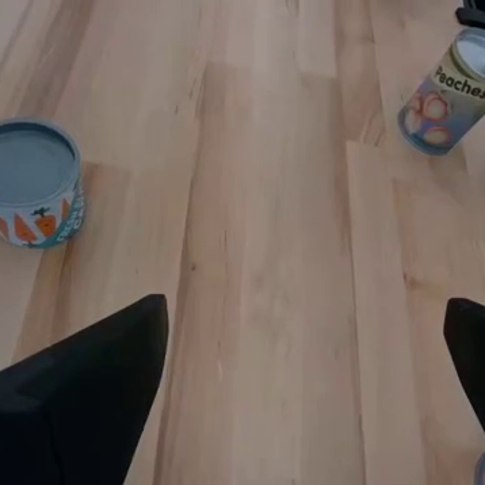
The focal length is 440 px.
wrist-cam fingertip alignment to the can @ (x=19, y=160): 16.7 cm left and 1.4 cm up
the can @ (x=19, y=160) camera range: 26.4 cm
